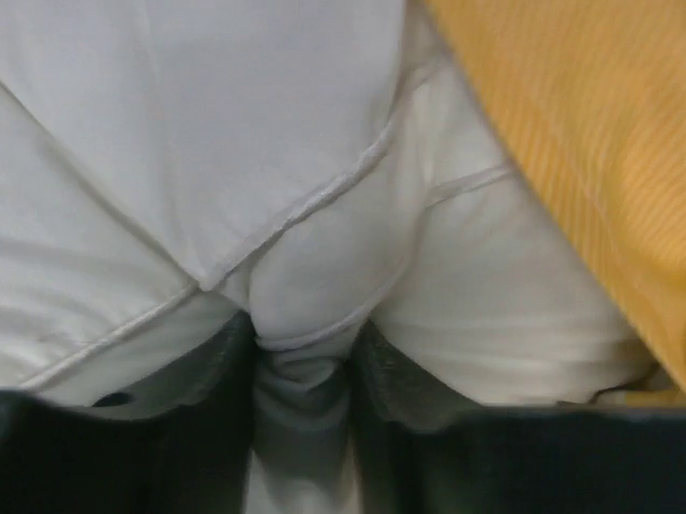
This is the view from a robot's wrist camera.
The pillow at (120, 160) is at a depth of 120 mm.
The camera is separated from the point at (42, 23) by 113 mm.
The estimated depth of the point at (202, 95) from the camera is 115 mm.
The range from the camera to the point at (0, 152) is 120 mm.
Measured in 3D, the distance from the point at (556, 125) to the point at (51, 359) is 160 mm.
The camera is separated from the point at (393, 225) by 127 mm.
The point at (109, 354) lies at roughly 130 mm from the camera.
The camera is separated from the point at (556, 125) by 132 mm.
